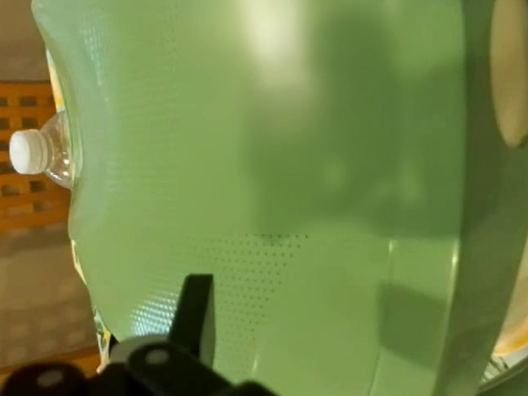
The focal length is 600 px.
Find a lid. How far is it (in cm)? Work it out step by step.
Location: (29, 146)
Edges: (30, 130), (30, 174)
Size in pixels = 174 - 130 = 44 px
Actual size ≈ 2.9 cm
Distance from the camera = focal length * actual size / size in pixels = 600 * 2.9 / 44 = 39.5 cm
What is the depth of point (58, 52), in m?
0.27
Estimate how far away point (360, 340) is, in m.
0.17
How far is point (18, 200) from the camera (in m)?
1.55
